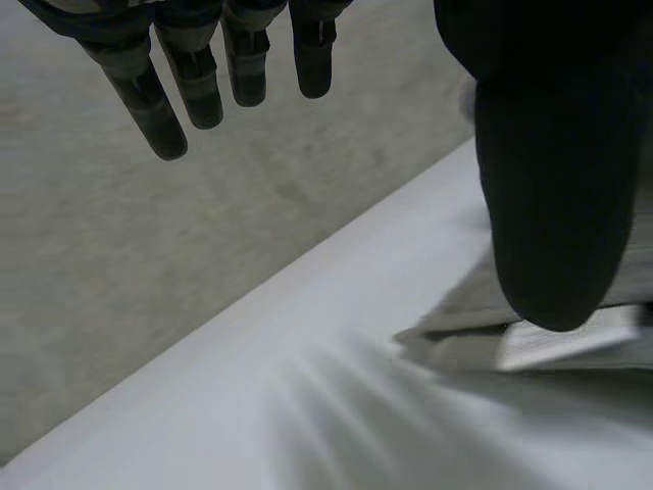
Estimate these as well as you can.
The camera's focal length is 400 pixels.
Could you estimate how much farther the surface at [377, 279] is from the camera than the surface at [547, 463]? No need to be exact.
27 centimeters
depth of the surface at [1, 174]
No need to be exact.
55 centimeters
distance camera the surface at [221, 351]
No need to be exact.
50 centimeters
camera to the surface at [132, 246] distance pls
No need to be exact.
61 centimeters
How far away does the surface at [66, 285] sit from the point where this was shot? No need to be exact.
58 centimeters
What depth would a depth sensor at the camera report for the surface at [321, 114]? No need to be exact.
71 centimeters
